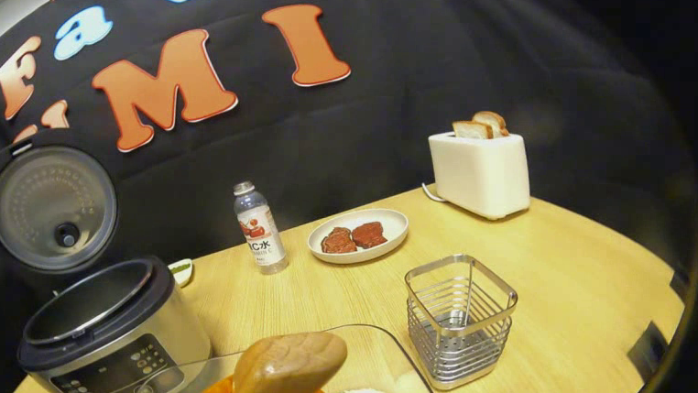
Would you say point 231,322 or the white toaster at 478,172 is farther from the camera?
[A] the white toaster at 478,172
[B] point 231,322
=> A
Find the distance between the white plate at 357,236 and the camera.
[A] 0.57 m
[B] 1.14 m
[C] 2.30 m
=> A
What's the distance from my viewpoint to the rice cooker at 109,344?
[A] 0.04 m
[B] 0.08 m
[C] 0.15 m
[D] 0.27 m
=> C
